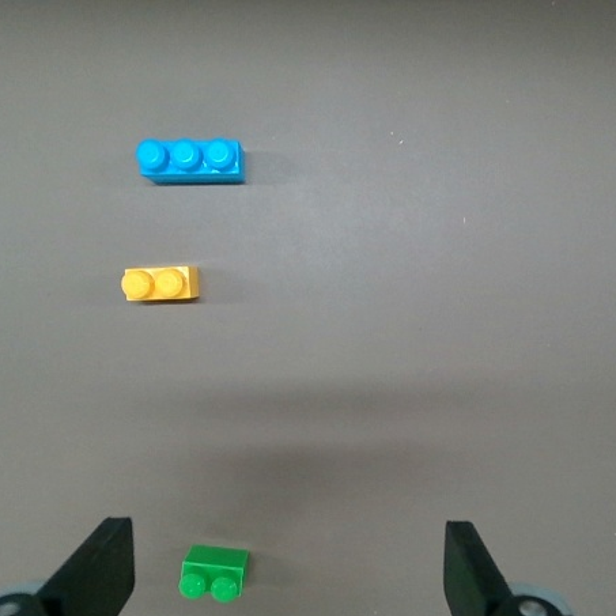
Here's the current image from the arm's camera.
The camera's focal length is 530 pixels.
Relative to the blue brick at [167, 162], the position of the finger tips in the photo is lower.
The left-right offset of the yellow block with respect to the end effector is 15.9 centimetres to the left.
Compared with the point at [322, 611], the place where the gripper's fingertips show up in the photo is higher.
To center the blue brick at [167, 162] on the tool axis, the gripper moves 13.9 centimetres to the left and 19.3 centimetres up.
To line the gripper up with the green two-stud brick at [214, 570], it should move 10.3 centimetres to the left and 21.0 centimetres down.
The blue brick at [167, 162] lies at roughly 49.6 centimetres from the camera.
